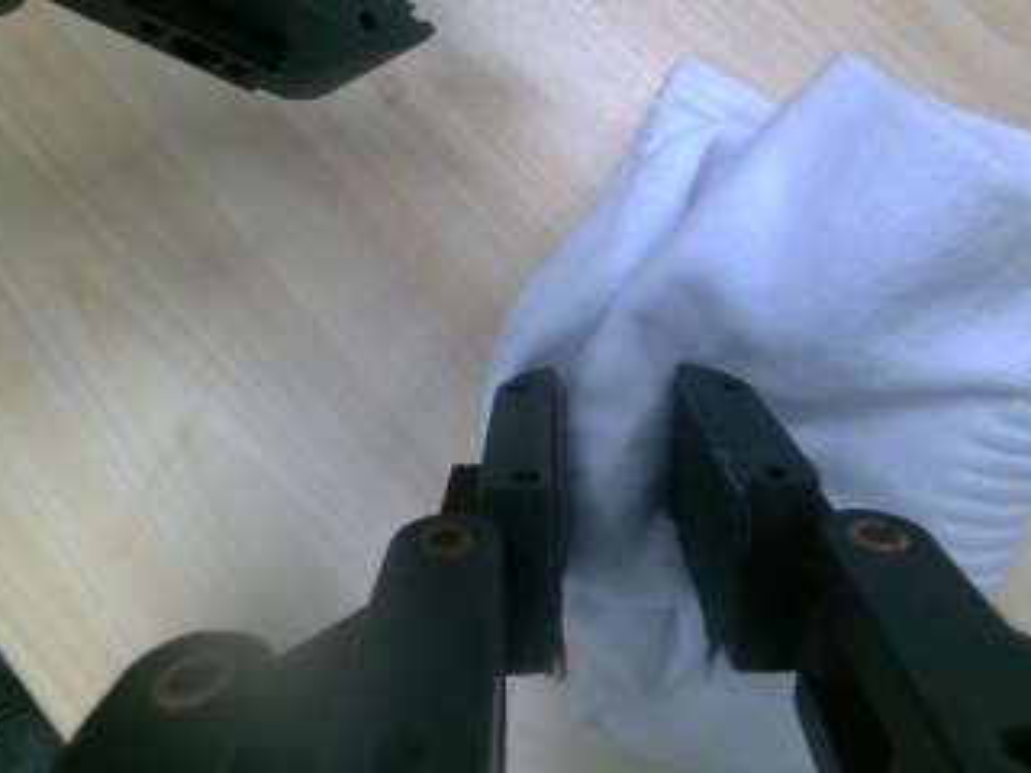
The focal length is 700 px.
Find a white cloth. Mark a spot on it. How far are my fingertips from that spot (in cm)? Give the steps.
Where the fingertips would meet: pixel (611, 426), depth ≈ 11.2 cm
White cloth: pixel (848, 246), depth ≈ 7.9 cm
Ahead = object depth - fingertip depth = 7.9 - 11.2 = -3.3 cm
Right of the fingertips ≈ 2.4 cm
Down from the fingertips ≈ -2.2 cm
Distance = √(ahead² + right² + down²) = √((-3.3)² + 2.4² + (-2.2)²) = 4.6 cm
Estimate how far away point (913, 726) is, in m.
0.049
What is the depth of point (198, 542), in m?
0.148
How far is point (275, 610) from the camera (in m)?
0.145
